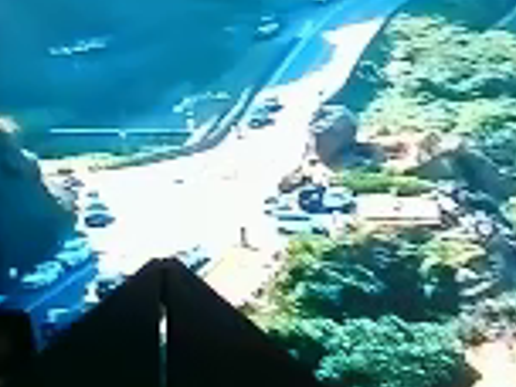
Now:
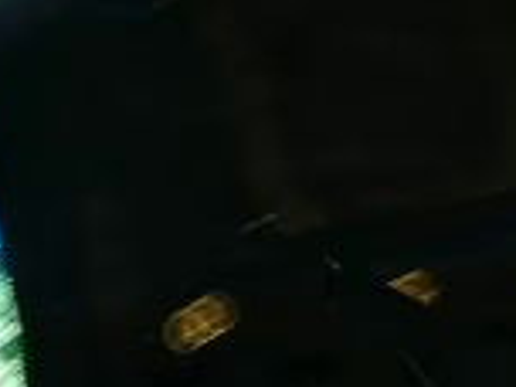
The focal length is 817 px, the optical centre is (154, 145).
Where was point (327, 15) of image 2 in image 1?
out of view
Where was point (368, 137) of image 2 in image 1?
out of view
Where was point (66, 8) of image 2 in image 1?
out of view
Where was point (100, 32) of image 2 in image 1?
out of view
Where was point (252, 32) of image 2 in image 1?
out of view
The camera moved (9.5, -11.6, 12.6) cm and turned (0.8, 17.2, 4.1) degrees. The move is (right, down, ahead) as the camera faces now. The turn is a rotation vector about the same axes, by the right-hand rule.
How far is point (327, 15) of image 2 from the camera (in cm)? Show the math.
In image 1: out of view, so can't triangulate
Depth by eye ≈ 34.9 cm
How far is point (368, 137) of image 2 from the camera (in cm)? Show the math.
In image 1: out of view, so can't triangulate
Depth by eye ≈ 33.5 cm
